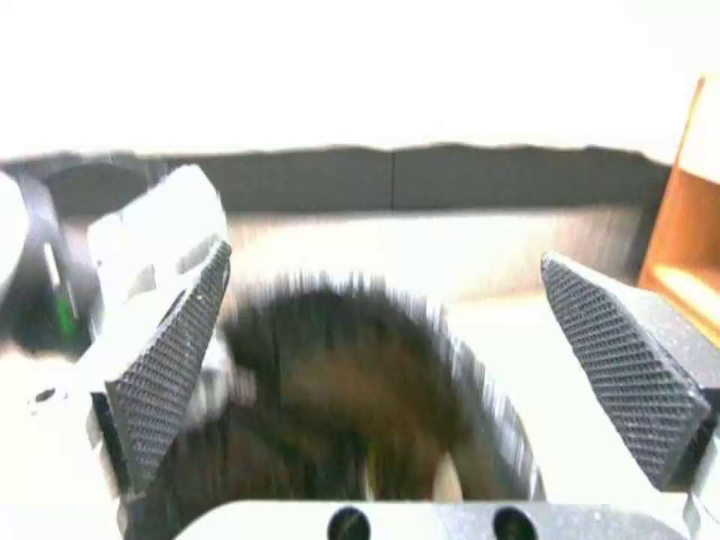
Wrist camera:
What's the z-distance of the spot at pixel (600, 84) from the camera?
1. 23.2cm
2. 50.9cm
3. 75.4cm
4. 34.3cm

3.

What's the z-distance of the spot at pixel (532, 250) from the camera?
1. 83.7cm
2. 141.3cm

1.

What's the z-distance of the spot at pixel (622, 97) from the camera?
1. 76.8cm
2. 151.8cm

1.

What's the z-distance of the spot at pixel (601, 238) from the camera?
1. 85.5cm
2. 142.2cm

1.

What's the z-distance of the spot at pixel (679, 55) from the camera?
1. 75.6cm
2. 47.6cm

1.

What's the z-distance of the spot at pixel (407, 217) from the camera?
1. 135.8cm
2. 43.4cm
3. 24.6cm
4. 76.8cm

4.

